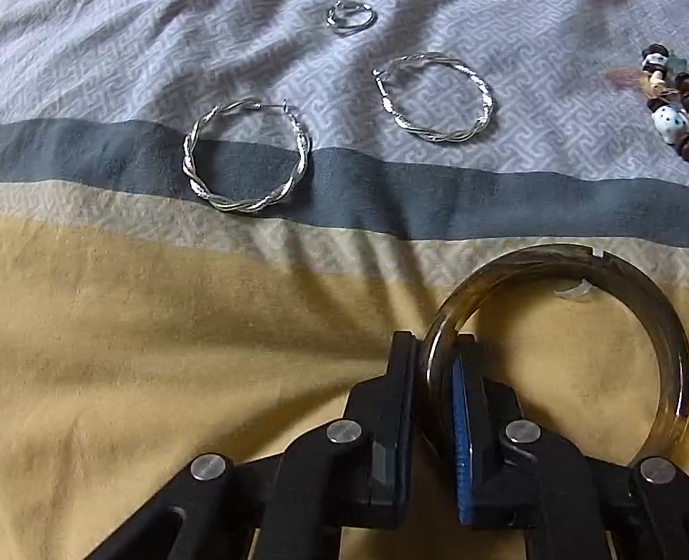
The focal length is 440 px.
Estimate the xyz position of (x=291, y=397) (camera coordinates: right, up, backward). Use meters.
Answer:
(-0.014, -0.028, -0.103)

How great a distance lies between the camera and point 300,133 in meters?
0.130

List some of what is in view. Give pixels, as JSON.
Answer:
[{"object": "brown translucent bangle", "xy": [673, 341]}]

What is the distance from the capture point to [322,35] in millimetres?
144

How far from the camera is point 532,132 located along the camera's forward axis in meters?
0.129

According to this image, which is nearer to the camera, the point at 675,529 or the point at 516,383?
the point at 675,529

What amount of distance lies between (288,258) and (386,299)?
28 millimetres

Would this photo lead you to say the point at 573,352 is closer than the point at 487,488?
No

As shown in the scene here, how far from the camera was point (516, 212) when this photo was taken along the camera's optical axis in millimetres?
119

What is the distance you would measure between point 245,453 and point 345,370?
33 millimetres

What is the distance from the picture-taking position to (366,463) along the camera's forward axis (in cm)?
8.0

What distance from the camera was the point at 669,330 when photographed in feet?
0.315

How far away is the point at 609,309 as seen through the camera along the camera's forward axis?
106 millimetres

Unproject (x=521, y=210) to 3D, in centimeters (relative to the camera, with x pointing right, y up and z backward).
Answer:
(5.1, 2.0, -11.9)

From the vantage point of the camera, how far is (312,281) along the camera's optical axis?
11.4 cm

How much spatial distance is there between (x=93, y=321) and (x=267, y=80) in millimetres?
95

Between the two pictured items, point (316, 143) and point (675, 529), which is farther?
point (316, 143)

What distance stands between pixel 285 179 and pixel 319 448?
7.7cm
